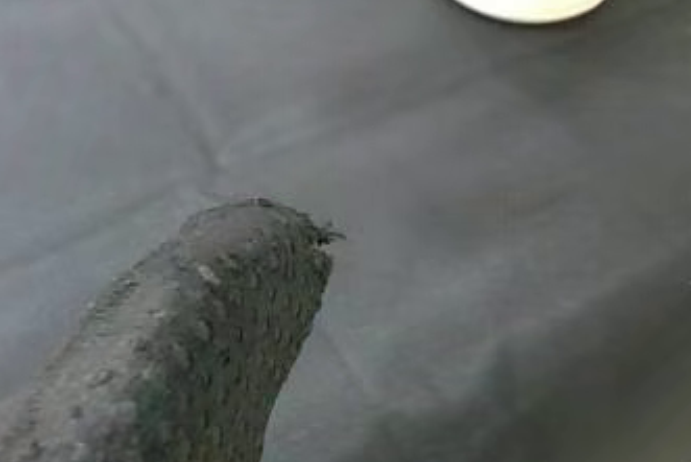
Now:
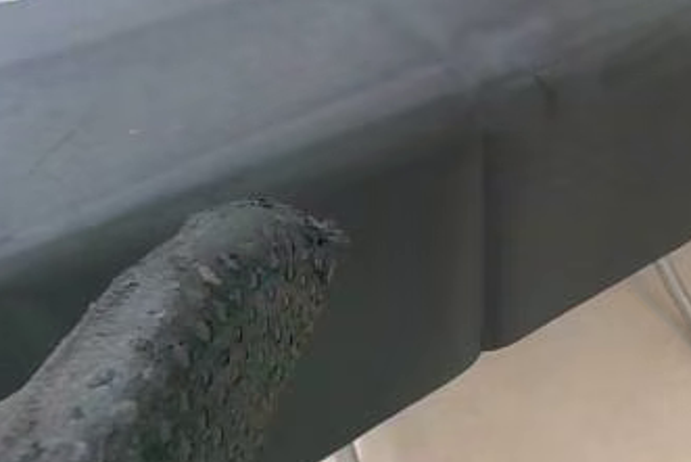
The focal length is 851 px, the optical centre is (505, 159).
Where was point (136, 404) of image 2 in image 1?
on the gripper
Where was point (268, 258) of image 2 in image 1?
on the gripper
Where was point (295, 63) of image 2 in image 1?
hidden
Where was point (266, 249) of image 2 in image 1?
on the gripper
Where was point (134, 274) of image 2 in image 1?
on the gripper
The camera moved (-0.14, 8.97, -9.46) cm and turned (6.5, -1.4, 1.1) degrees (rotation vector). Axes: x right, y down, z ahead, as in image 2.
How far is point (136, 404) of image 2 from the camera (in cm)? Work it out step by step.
Match in image 1: it moves with the camera, so can't triangulate
Estimated depth ≈ 6.2 cm
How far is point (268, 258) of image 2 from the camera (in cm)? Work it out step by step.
Match in image 1: it moves with the camera, so can't triangulate
Estimated depth ≈ 8.6 cm
